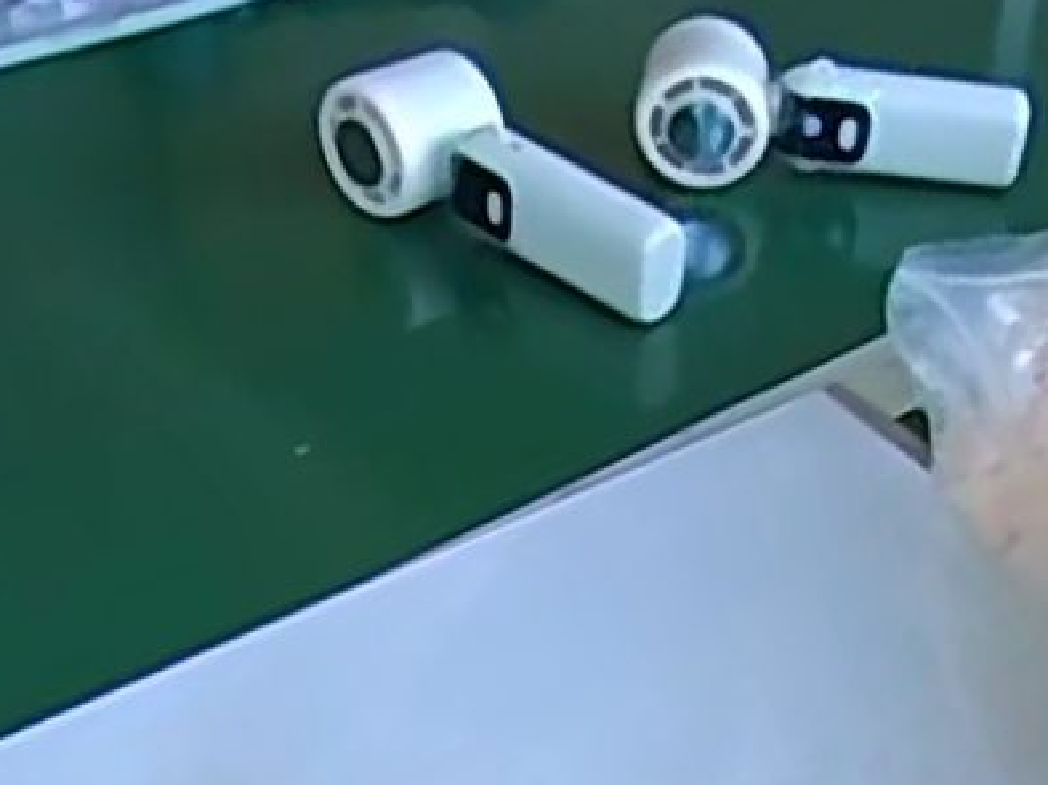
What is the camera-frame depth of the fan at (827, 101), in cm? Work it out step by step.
Edge pixels: (638, 87), (1019, 175)
Physical size across the view ~ 17.0 cm
Size in pixels = sqrt((1019 - 638)**2 + (175 - 87)**2) = 391 px
Focal length ~ 1830 px
Depth = focal length * physical size / size in pixels = 1830 * 17.0 / 391 = 79.6 cm
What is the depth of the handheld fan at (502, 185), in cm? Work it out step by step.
Edge pixels: (320, 100), (687, 248)
Physical size across the view ~ 15.8 cm
Size in pixels = sqrt((687 - 320)**2 + (248 - 100)**2) = 396 px
Depth = focal length * physical size / size in pixels = 1830 * 15.8 / 396 = 73.0 cm
